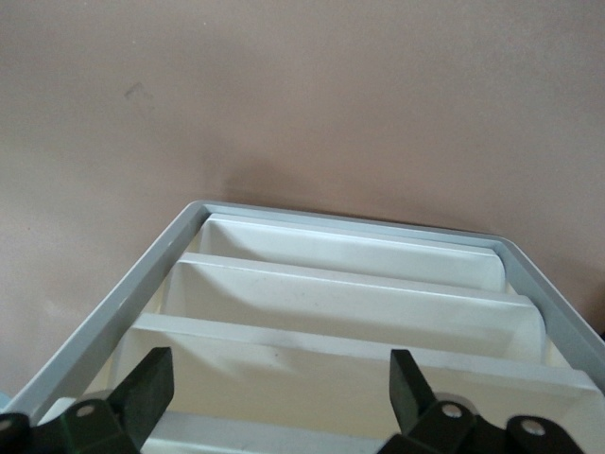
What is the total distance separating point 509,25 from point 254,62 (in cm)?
18.4

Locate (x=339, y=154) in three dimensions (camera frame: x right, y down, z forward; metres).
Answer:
(0.029, -0.064, 0.307)

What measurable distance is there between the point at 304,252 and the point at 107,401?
0.708 ft

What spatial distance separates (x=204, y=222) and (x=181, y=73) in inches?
4.84

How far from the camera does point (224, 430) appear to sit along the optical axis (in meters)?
0.142

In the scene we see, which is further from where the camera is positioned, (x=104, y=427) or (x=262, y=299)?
(x=262, y=299)

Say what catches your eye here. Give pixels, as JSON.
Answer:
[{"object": "drawer", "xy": [350, 311]}]

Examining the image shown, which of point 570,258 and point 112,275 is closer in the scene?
point 570,258

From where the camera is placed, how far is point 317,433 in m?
0.144

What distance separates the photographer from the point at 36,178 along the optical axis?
1.174 ft

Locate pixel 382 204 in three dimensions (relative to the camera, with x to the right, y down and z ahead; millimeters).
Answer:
(67, -23, 322)

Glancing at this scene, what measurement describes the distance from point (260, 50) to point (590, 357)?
29.5cm

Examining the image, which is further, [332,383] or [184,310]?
[184,310]

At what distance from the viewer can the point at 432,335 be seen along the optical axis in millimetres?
256

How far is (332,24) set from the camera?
0.266 meters

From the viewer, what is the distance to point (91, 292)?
413 millimetres

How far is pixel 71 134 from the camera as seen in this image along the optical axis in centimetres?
33.2

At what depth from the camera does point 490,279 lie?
0.984 feet
